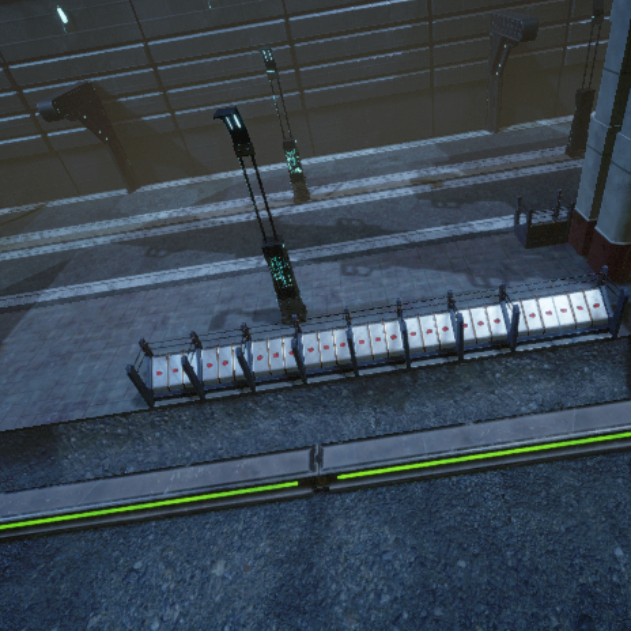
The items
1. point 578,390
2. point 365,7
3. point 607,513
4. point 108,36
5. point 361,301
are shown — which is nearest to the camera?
point 607,513

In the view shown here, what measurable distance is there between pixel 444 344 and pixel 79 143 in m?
20.0

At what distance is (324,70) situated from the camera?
18762 millimetres

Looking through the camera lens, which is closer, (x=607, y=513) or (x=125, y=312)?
(x=607, y=513)

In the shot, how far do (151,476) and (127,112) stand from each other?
17.2 meters

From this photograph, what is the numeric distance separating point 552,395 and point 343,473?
5.01 m

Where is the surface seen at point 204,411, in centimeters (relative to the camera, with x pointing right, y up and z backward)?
(-251, -220, -1058)

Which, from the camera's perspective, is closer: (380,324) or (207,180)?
(380,324)

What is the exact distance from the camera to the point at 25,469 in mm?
11098

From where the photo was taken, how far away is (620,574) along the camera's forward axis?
6.97m

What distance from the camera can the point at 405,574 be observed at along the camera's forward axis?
7.78 metres

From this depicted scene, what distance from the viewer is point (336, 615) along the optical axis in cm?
760

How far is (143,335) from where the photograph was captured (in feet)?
42.3

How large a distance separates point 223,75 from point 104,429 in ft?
51.0

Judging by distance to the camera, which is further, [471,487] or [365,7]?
[365,7]

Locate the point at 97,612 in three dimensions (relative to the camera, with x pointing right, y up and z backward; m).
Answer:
(-3.86, -5.33, -8.60)

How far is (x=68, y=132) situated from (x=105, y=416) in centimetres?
1605

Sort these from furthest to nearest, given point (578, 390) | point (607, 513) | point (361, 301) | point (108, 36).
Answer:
point (108, 36) > point (361, 301) > point (578, 390) > point (607, 513)

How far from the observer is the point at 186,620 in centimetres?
812

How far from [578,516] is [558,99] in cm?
1950

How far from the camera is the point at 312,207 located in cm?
1716

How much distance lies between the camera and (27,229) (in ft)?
68.1

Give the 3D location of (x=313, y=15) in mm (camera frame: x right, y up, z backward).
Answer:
(-25, 12454, -17503)
